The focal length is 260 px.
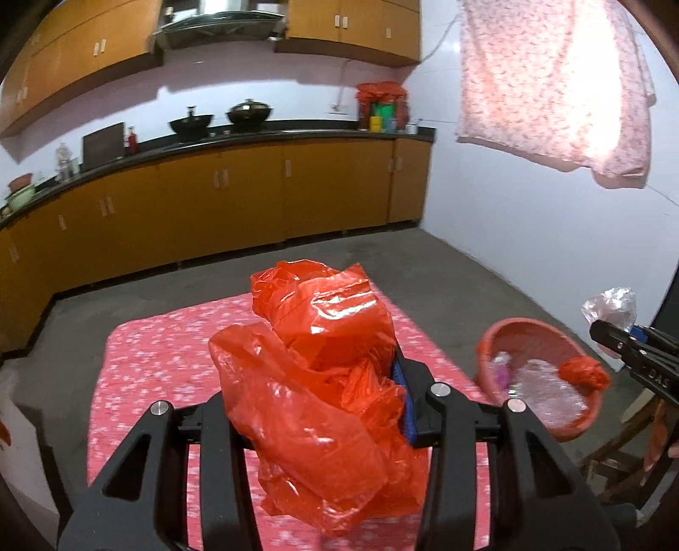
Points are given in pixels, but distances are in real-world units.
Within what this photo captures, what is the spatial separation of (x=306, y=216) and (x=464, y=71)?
5.012ft

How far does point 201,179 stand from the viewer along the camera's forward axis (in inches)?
49.95

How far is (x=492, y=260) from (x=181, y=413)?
1.824 meters

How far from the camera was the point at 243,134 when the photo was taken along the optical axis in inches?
50.21

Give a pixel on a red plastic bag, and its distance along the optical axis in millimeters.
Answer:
[318, 364], 85 millimeters

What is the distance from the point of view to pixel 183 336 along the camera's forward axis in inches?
14.55

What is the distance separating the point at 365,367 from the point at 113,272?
1.885m

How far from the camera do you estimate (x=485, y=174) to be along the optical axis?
1415 millimetres

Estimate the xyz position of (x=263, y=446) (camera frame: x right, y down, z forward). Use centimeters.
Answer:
(-2.1, 4.7, 5.8)

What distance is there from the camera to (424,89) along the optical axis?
1643 millimetres

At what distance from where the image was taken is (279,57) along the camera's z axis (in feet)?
4.770

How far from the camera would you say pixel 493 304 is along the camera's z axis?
4.120 ft

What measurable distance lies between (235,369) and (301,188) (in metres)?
1.609

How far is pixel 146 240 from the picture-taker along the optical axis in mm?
1267

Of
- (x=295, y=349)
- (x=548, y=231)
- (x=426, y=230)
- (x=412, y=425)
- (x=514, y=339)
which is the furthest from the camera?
(x=426, y=230)

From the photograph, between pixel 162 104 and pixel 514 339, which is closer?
pixel 514 339

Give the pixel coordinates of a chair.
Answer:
(615, 457)

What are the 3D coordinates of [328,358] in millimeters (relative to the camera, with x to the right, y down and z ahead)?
(-4, 28, 86)

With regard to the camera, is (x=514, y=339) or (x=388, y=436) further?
(x=514, y=339)
